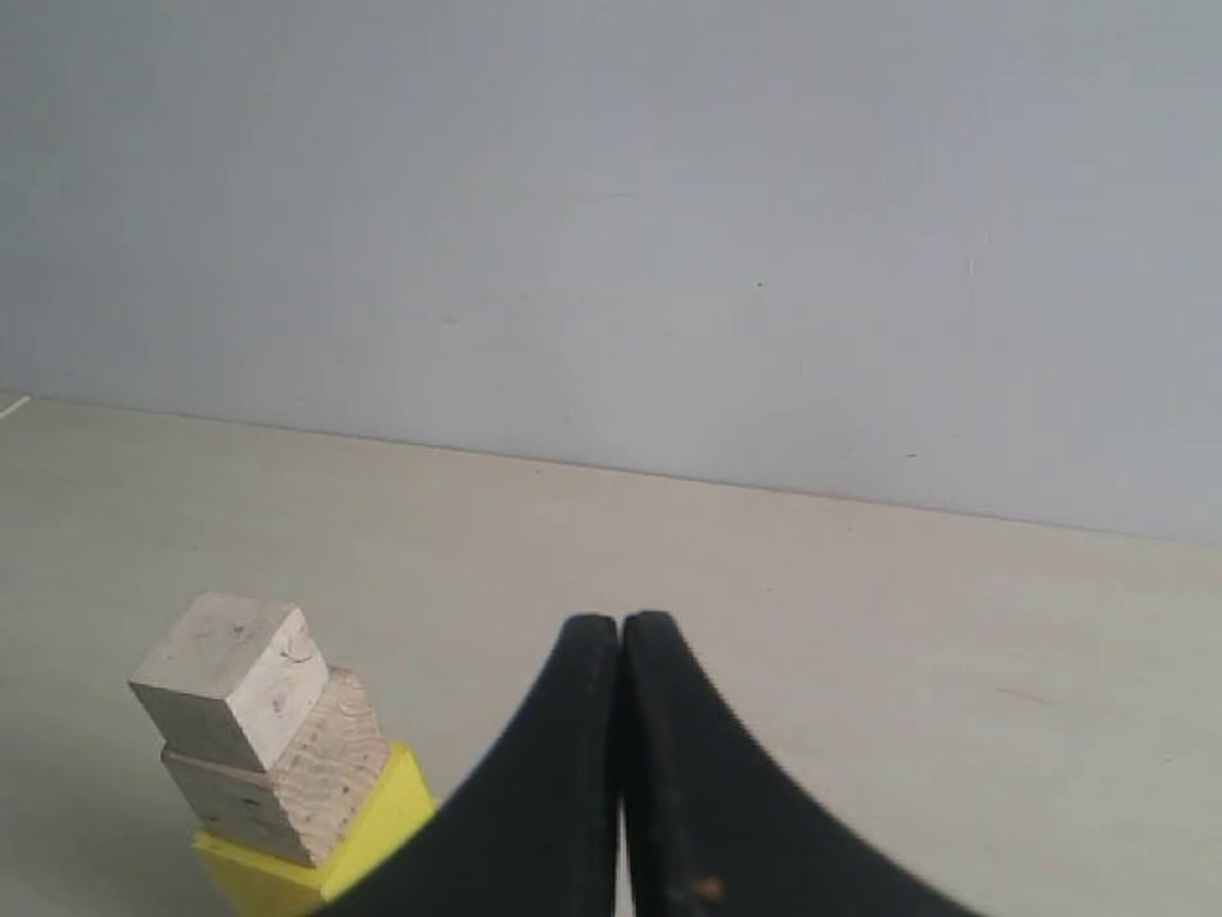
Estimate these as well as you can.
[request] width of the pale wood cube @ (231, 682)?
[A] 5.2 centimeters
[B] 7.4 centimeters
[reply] A
